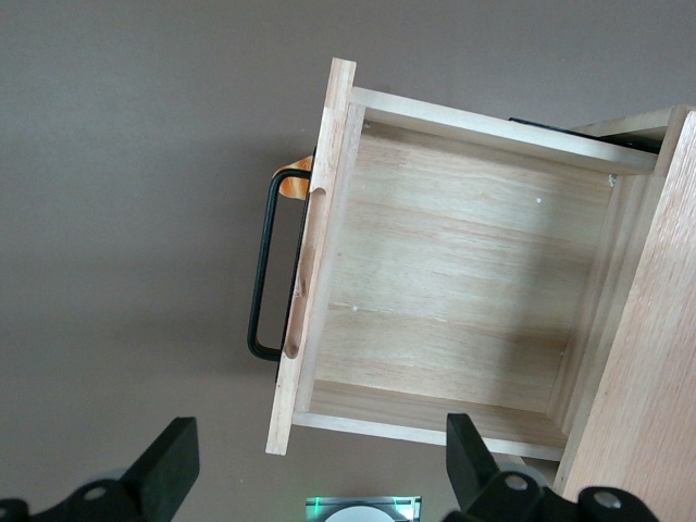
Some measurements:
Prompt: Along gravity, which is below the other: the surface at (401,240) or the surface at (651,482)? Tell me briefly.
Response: The surface at (401,240) is lower.

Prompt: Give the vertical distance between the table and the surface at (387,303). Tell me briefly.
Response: Its height is 0.212 m.

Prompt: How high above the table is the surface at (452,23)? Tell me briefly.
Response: Its height is 0.000 m.

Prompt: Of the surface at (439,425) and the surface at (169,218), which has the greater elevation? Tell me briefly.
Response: It's the surface at (439,425).

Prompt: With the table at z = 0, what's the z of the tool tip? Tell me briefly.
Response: The tips are 0.463 m up.

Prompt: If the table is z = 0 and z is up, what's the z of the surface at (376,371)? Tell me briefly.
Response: Its height is 0.211 m.

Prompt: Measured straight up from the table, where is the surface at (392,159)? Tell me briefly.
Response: It's 0.215 m up.

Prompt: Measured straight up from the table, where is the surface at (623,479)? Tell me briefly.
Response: It's 0.329 m up.

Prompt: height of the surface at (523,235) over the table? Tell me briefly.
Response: Its height is 0.215 m.

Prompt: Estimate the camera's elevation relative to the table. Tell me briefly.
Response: The camera is at 0.613 m.

